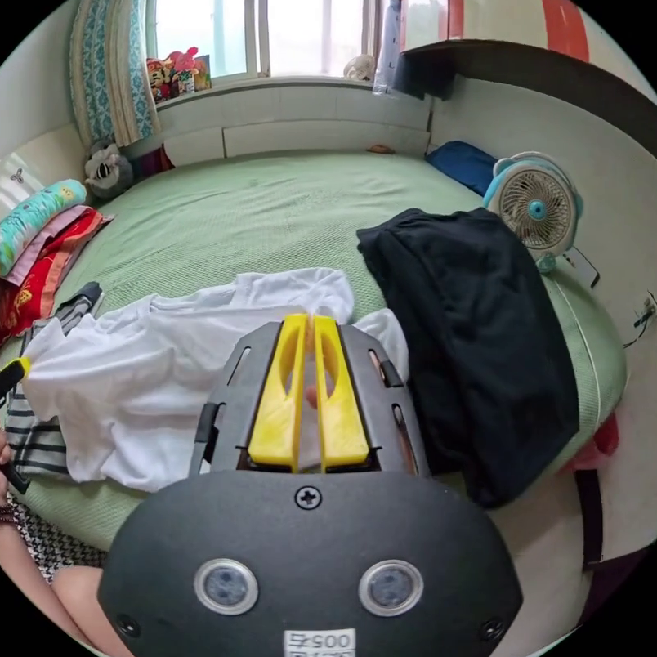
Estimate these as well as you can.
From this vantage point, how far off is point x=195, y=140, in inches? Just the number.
37.5
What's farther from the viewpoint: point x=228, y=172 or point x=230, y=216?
point x=228, y=172
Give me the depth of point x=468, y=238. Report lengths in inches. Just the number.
11.5
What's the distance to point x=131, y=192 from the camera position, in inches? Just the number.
32.9
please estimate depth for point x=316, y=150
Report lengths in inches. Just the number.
45.1
